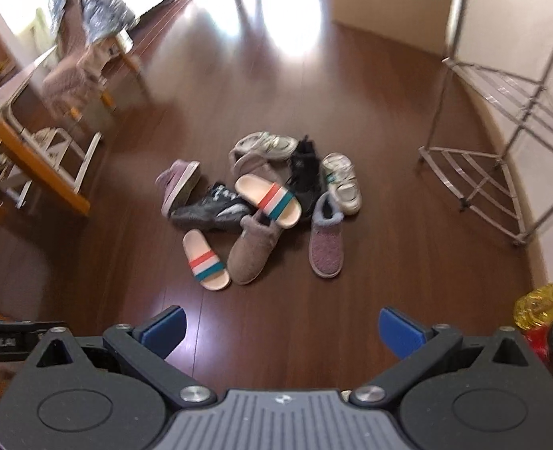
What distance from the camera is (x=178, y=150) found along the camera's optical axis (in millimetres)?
1256

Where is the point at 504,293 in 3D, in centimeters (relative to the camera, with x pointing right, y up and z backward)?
(73.4, -21.0, -73.8)

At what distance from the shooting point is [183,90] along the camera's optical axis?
4.856ft

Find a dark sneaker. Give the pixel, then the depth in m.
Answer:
(211,211), 0.956 m

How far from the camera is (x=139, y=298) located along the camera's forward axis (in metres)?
0.958

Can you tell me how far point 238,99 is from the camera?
53.02 inches

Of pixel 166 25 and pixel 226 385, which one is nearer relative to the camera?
pixel 226 385

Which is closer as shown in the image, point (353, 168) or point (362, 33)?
point (353, 168)

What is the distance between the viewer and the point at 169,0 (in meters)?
2.360

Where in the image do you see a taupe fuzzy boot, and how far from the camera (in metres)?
(252, 250), 0.857 metres

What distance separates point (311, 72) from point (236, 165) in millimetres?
740

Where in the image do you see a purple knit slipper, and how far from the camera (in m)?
[326, 245], 0.873 m

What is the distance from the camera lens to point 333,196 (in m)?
0.934

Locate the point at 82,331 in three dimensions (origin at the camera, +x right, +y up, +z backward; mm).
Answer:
(-769, -405, -934)

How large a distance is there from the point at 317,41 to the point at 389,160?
0.979 meters

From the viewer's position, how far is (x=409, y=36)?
4.387ft

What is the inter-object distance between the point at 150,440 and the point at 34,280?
5.246 feet

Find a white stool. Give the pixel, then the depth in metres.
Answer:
(51, 154), 1.055 metres

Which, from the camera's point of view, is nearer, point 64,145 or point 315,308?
point 315,308

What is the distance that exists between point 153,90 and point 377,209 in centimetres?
145.2

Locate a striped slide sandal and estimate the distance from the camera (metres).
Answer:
(206, 261), 0.938 metres

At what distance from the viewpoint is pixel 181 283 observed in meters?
0.956

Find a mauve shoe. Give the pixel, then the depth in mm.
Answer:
(179, 182), 1042 mm
